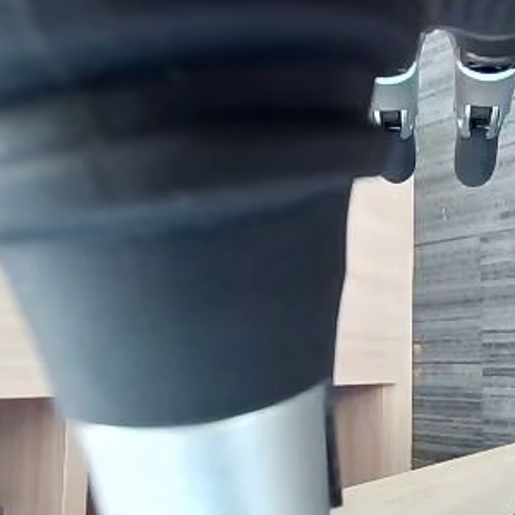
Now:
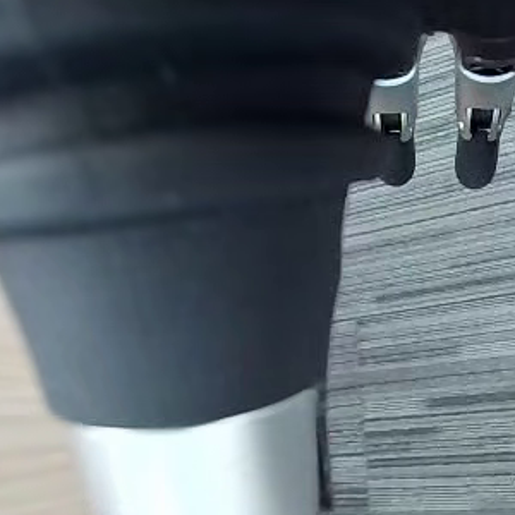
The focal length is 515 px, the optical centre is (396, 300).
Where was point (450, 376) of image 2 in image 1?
out of view
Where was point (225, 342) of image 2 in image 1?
on the gripper
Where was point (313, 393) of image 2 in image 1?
on the gripper
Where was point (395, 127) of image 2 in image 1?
on the gripper
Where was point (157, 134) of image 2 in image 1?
on the gripper
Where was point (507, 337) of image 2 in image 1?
out of view
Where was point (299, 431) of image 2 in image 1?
on the gripper
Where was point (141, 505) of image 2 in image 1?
on the gripper
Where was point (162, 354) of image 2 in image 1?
on the gripper
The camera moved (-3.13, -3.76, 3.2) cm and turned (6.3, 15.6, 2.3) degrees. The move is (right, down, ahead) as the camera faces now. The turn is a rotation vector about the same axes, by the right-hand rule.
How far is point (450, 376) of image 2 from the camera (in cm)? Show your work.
Match in image 1: out of view, so can't triangulate
Estimated depth ≈ 64.2 cm
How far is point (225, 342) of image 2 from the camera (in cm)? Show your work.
Match in image 1: it moves with the camera, so can't triangulate
Estimated depth ≈ 5.6 cm
